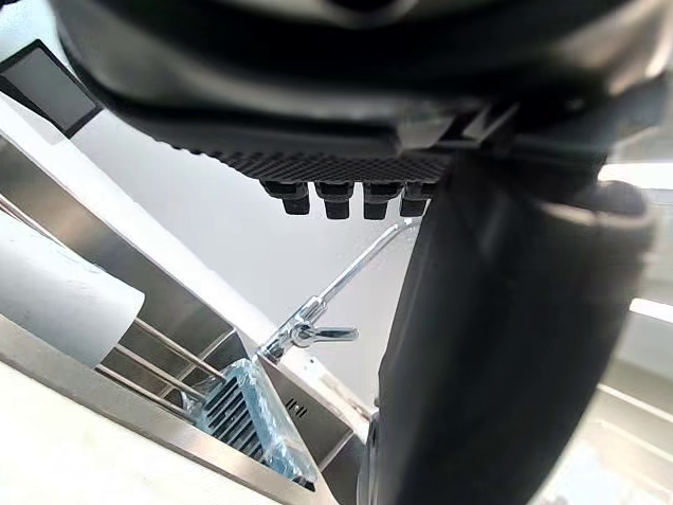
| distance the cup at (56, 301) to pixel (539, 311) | 26.0 cm |
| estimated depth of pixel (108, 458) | 13.2 cm |
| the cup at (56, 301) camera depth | 20.5 cm |
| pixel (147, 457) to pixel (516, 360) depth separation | 10.2 cm |
